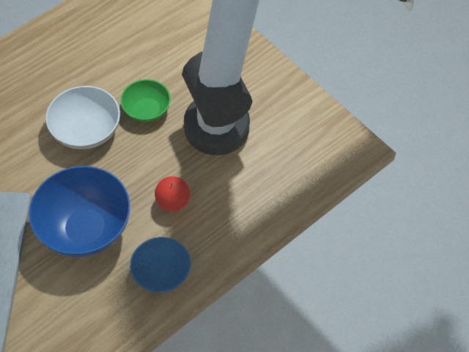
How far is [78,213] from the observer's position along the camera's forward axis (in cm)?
150.1

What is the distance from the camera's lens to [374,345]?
2.198 metres

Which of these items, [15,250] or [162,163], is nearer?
[15,250]

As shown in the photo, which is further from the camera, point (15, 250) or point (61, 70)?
point (61, 70)

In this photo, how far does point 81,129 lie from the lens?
5.237ft

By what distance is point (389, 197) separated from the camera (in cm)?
243.5

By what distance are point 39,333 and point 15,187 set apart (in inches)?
11.57

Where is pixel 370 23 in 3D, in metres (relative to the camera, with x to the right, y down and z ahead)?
(0.459, -0.516, 2.788)

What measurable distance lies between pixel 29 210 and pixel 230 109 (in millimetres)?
392

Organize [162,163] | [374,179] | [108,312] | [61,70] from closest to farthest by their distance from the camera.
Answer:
[108,312]
[162,163]
[61,70]
[374,179]

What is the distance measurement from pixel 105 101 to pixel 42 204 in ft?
0.842

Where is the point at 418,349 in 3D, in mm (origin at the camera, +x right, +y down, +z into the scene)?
(489, 460, 2193)

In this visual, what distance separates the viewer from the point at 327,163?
61.85 inches

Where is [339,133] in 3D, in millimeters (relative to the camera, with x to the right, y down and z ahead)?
(204, -82, 1607)

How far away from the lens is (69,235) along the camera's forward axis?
1.476 m

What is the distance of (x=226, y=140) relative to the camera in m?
1.552

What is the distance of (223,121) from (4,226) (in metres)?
0.436

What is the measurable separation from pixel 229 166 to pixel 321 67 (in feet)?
3.962

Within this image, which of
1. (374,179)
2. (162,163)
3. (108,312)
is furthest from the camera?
(374,179)

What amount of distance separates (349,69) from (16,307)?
5.196 ft

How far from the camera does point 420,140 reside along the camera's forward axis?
8.342 ft

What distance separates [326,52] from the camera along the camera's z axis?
2.718 m

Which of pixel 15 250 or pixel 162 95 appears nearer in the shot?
pixel 15 250
